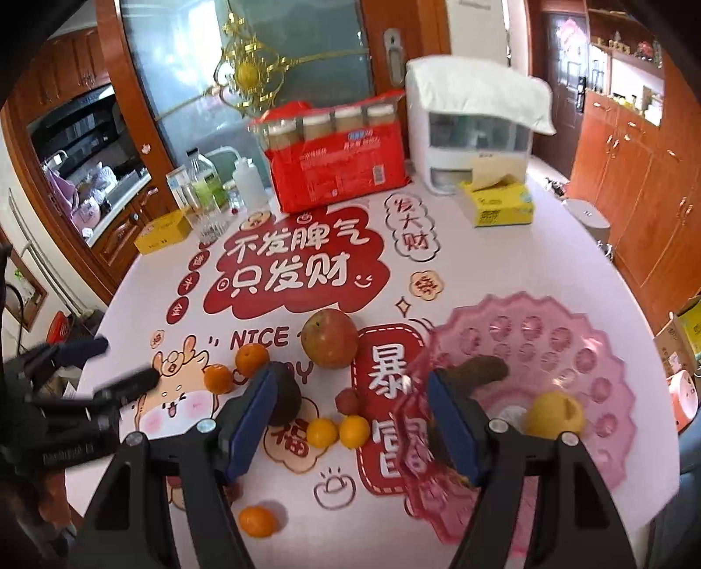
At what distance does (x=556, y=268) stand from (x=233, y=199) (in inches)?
29.11

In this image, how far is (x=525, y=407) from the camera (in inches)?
9.53

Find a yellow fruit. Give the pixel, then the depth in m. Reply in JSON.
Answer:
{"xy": [554, 414], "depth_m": 0.182}

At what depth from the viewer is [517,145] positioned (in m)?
0.413

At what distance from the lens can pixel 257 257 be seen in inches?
18.89

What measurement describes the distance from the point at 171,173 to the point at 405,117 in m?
0.650

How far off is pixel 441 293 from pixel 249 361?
0.274 meters

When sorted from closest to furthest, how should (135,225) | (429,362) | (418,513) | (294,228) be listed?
(418,513) → (429,362) → (294,228) → (135,225)

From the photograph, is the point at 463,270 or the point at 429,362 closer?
the point at 429,362

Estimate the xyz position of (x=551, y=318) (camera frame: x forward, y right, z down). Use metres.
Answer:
(0.248, 0.234, 0.020)

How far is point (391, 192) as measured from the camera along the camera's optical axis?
0.550 m

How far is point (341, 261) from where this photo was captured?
0.435 m

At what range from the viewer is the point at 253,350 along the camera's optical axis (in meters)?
0.313

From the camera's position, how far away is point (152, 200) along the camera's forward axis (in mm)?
1360

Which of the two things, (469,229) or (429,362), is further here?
(469,229)

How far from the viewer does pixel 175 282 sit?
1.576 feet

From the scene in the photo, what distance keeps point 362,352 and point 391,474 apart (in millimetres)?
152

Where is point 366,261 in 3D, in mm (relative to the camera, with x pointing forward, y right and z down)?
(426, 24, -63)
